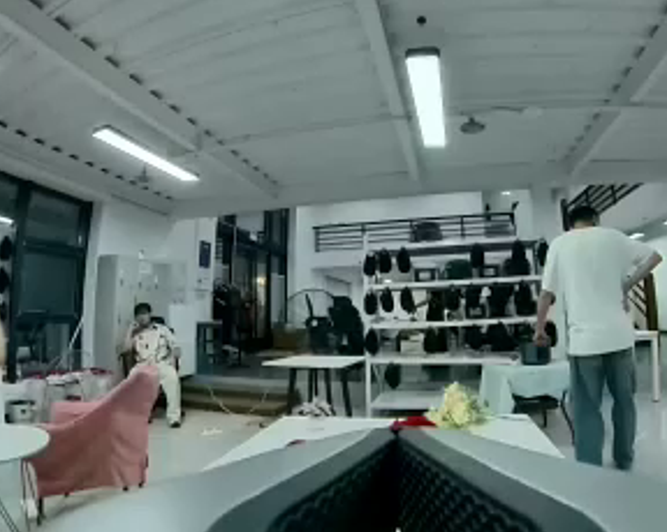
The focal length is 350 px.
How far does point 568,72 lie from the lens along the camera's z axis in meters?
2.06

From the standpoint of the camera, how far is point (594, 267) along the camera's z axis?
1.59m

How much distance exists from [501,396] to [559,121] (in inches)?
103.70

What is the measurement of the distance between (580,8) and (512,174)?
251.3cm

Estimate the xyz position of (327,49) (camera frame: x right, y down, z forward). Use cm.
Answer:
(-8.2, -148.0, 217.4)

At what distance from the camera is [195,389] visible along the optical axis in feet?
14.89

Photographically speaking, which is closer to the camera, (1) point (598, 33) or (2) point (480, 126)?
(1) point (598, 33)

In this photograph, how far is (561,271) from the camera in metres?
1.76

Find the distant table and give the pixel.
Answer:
[339, 433]

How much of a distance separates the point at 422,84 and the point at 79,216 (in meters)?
4.46

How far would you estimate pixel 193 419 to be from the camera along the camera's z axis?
143.20 inches

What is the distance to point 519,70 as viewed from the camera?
7.093ft

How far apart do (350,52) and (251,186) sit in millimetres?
2472

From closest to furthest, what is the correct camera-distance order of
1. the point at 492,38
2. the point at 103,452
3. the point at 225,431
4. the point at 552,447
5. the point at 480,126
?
1. the point at 552,447
2. the point at 103,452
3. the point at 492,38
4. the point at 480,126
5. the point at 225,431

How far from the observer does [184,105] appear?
2.84 metres

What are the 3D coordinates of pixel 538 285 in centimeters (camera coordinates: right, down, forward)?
(206.2, 21.5, 314.2)

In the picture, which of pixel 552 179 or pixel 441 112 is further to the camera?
pixel 552 179

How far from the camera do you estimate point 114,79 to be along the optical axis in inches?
89.06
